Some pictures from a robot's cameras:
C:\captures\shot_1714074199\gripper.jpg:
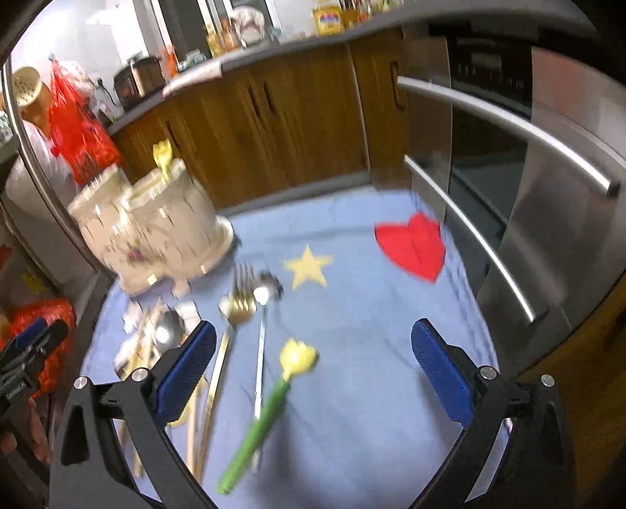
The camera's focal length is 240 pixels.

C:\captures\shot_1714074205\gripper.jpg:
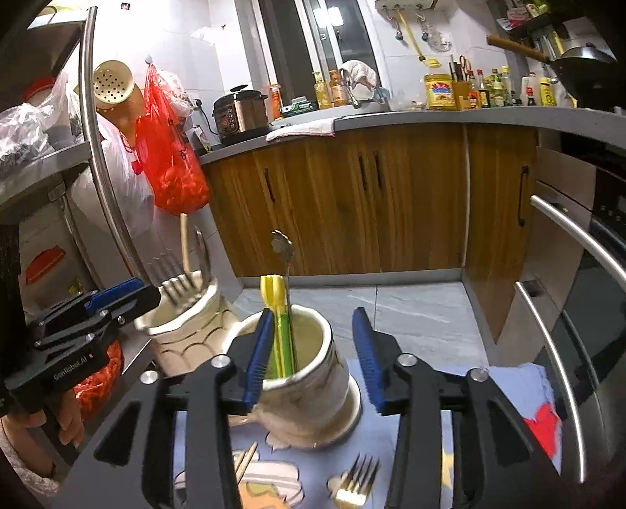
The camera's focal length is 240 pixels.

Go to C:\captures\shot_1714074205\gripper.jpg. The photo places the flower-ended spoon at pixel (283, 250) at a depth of 193 mm.
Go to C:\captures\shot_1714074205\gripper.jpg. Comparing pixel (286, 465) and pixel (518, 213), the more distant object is pixel (518, 213).
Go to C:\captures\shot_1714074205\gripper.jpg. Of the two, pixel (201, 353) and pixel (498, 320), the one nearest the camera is pixel (201, 353).
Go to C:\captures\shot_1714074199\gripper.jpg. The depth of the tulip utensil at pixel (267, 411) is 141 mm.
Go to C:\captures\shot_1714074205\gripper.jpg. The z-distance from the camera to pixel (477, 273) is 802 mm.
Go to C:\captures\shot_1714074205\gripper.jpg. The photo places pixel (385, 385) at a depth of 69 mm.
